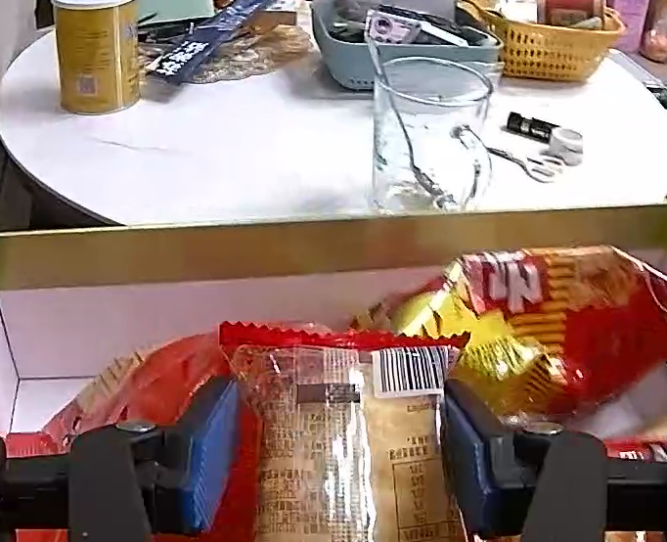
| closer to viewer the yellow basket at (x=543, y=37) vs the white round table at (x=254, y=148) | the white round table |
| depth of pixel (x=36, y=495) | 3.6 inches |
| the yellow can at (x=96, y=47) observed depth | 25.1 inches |
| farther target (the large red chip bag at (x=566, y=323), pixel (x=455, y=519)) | the large red chip bag at (x=566, y=323) |
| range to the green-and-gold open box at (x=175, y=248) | 9.5 inches |
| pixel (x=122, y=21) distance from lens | 25.1 inches |
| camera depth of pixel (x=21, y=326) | 9.8 inches |
